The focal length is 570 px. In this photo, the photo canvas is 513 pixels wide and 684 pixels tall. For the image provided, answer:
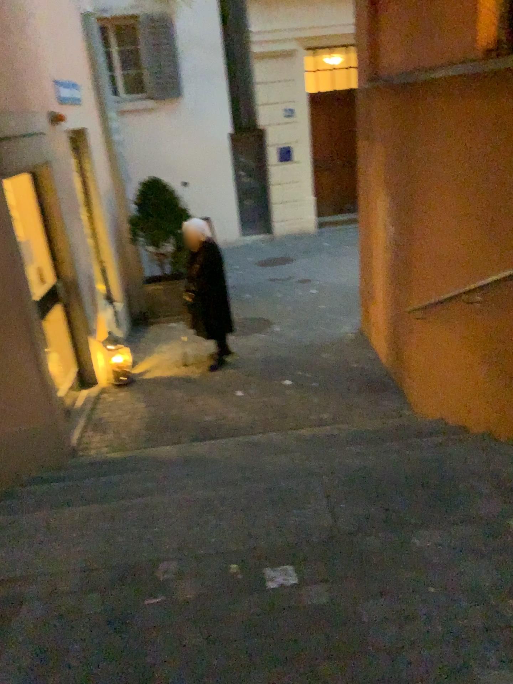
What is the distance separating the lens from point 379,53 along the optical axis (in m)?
4.74

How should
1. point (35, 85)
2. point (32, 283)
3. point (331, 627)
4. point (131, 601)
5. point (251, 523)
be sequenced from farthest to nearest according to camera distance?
point (35, 85), point (32, 283), point (251, 523), point (131, 601), point (331, 627)

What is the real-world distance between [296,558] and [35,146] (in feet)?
11.7

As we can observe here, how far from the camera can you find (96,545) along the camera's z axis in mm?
2100

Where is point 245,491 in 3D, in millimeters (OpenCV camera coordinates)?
(-40, 655, 2359)

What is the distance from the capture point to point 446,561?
185 cm

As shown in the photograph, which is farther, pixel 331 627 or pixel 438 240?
pixel 438 240

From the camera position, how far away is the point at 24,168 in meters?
3.98

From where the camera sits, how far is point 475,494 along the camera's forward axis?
7.13 ft

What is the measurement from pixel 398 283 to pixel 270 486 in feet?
8.54

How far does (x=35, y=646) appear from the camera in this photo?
170 cm

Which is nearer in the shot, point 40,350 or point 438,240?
point 438,240

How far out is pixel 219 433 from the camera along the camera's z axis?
4340 millimetres

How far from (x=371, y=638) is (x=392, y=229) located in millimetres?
3466

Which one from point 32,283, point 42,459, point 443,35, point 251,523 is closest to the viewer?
point 251,523

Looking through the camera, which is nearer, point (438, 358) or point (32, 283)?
point (438, 358)

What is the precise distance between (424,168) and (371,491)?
2292 millimetres

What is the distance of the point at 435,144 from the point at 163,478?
2.51 metres

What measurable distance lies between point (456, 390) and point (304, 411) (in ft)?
4.93

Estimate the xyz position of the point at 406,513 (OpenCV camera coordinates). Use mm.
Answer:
(561, 664, 2104)

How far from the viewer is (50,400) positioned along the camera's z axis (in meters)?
3.97

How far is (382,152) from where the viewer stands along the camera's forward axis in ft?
15.3

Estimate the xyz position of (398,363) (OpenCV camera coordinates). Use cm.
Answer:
(119, 24, 473)
